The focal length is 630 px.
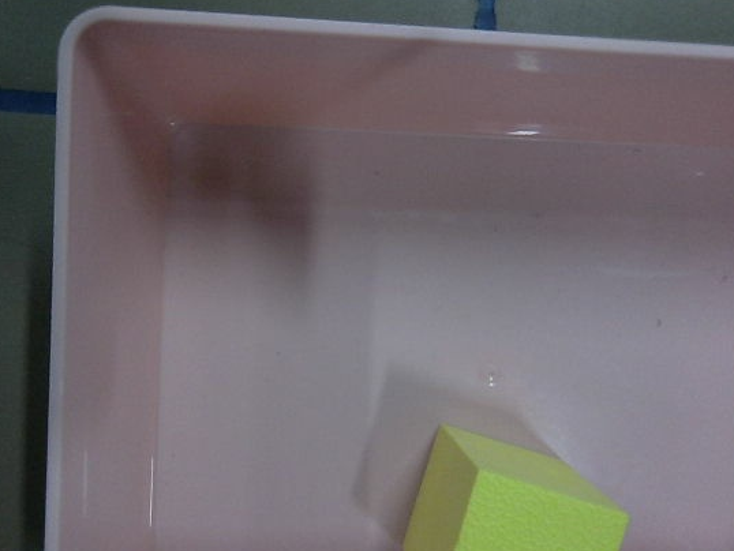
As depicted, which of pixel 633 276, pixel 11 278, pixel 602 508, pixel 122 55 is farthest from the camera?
pixel 633 276

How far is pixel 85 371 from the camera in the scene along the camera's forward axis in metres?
0.20

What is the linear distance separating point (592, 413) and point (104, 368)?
21.9 centimetres

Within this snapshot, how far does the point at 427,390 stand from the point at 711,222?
0.522 ft

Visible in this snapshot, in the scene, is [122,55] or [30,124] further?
[30,124]

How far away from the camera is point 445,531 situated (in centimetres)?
25.0

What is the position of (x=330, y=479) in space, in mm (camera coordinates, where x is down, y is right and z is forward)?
(94, -17, 294)

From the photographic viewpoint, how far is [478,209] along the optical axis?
0.30 metres

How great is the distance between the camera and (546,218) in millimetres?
303

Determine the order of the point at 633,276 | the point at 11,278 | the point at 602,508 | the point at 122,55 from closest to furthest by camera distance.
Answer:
1. the point at 122,55
2. the point at 602,508
3. the point at 11,278
4. the point at 633,276

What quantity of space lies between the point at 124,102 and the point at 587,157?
0.682ft

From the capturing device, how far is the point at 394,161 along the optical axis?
29.6 centimetres

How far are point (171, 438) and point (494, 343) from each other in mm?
156

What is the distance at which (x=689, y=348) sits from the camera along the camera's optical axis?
1.020ft

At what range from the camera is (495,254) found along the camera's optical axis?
0.988ft

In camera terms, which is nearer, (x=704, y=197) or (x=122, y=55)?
(x=122, y=55)

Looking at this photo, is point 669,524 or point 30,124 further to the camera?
point 669,524

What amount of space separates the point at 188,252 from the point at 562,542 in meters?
0.20

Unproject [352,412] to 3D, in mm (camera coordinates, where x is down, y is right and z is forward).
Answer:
(64, -7, 295)

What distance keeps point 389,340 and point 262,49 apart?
5.70 inches

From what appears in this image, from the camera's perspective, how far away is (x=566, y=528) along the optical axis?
0.24 meters

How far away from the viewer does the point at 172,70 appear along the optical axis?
225 mm

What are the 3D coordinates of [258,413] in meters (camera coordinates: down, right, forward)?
(0.064, -0.050, 0.290)
